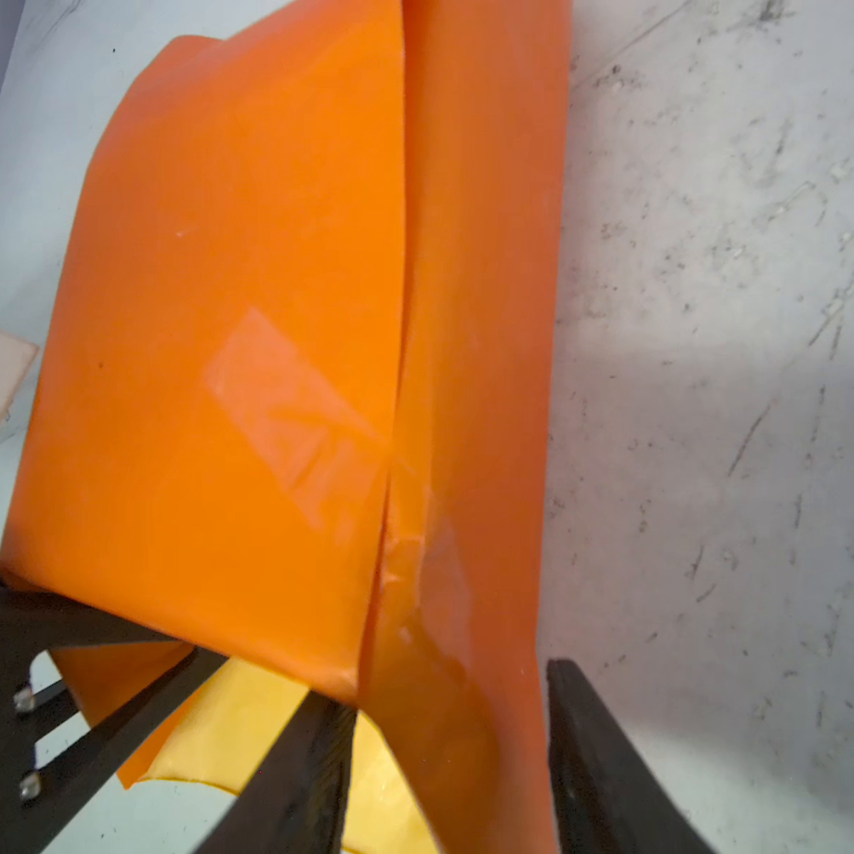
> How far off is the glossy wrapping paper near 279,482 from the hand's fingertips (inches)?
I'd put it at 2.0 inches.
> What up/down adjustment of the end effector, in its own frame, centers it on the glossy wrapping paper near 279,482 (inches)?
Move the gripper 1.5 inches up.
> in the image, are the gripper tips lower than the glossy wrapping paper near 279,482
Yes.
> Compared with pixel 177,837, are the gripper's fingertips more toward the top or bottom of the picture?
The gripper's fingertips are nearer the top of the picture than pixel 177,837.
